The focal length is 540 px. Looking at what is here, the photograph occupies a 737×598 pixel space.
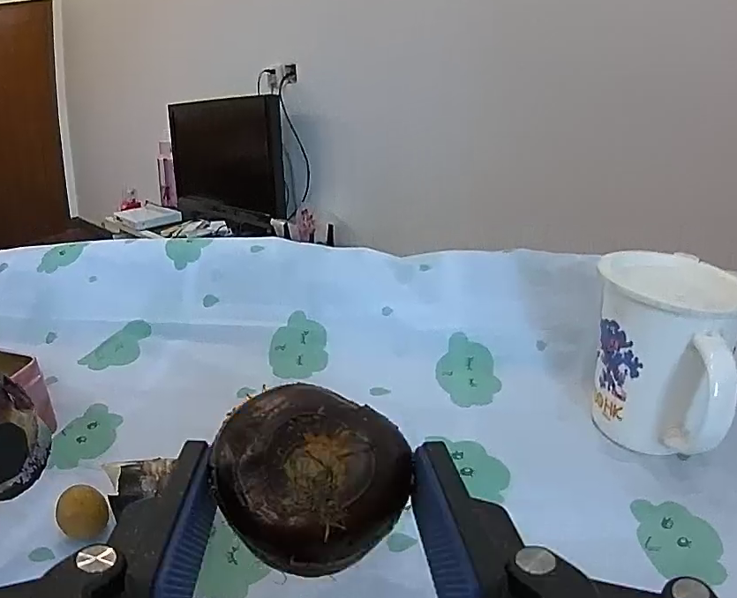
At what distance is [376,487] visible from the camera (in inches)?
4.11

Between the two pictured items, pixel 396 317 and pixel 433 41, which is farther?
pixel 433 41

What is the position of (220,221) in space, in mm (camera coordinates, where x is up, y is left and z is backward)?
(300, 566, -2021)

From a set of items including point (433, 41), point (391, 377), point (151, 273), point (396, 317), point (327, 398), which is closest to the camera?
point (327, 398)

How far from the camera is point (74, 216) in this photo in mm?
3943

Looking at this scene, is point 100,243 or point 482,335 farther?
point 100,243

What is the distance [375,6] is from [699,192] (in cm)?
105.2

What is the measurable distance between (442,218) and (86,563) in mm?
1501

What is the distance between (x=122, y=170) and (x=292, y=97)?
5.724 feet

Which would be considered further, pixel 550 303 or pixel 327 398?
pixel 550 303

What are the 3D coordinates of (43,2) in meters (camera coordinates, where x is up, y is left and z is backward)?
(2.454, 2.540, -3.319)

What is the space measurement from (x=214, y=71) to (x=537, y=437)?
7.328 ft

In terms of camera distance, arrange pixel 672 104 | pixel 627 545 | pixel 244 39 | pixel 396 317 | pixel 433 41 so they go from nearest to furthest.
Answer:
pixel 627 545
pixel 396 317
pixel 672 104
pixel 433 41
pixel 244 39

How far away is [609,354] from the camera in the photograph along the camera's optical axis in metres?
0.283

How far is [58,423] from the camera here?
29.5 cm

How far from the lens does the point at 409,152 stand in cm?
154.2

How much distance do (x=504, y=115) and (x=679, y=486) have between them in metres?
1.209

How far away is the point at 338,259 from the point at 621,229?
0.969 meters

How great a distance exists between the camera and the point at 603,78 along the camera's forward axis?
109.0cm

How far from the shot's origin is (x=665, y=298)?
9.99 inches

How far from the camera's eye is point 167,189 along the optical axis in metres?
2.477

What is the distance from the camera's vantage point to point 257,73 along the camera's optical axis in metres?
1.930

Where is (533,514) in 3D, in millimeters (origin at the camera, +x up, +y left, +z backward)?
(-100, -80, -233)
